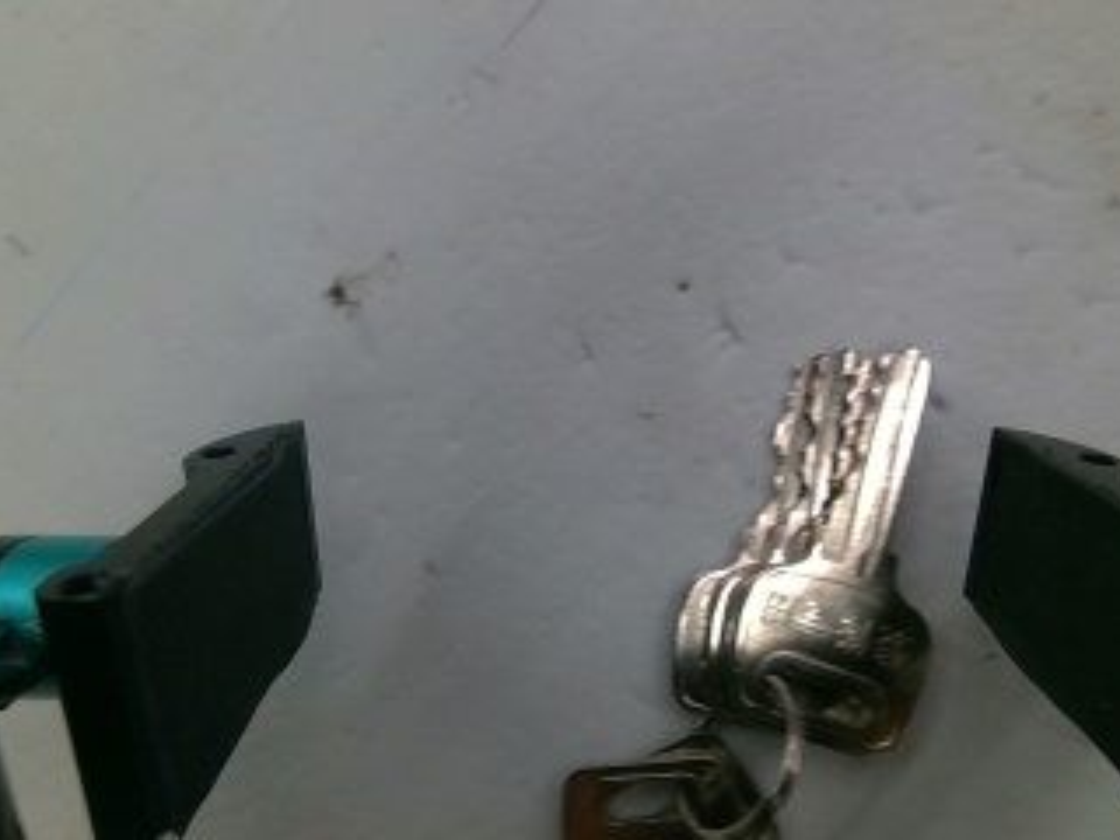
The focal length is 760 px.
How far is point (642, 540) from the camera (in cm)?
11.0
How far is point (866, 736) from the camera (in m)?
0.10
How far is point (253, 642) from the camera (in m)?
0.08
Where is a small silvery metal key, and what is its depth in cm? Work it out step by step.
Location: (799, 617)
Endpoints: (780, 722), (884, 355)
Size in pixels = √((884 − 780)² + (722 − 355)²) = 381 px
True size ≈ 5.4 cm
Distance = focal length × true size / size in pixels = 760 × 5.4 / 381 = 10.8 cm
